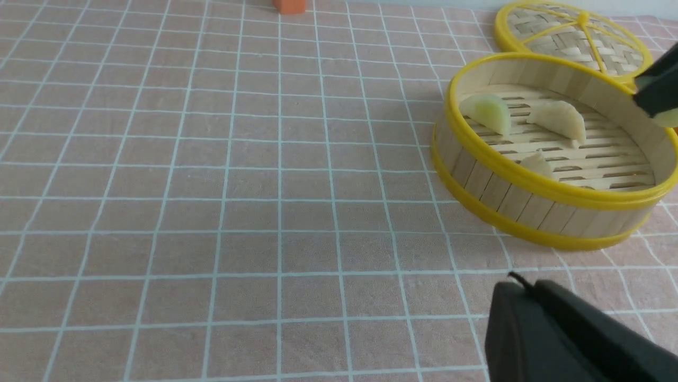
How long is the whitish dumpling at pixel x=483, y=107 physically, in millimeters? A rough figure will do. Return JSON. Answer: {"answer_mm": 50}
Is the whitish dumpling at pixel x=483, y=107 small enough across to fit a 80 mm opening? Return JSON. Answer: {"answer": true}
